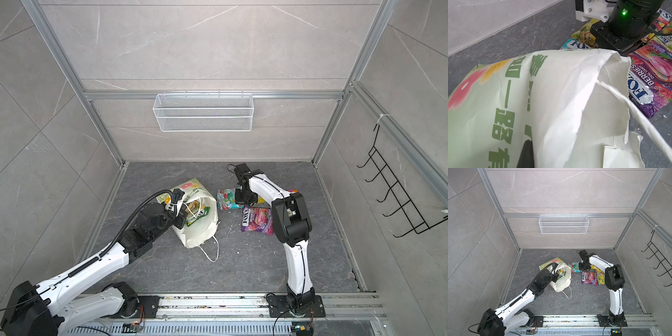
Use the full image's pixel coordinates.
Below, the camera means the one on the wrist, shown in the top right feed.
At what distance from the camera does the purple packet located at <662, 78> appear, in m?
around 0.350 meters
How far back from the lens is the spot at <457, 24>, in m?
around 0.427 meters
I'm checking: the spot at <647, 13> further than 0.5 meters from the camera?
no
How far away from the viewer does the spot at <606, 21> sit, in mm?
around 299 millimeters
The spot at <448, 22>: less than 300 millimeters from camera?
no
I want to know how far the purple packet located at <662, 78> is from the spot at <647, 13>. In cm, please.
around 15.3 centimeters
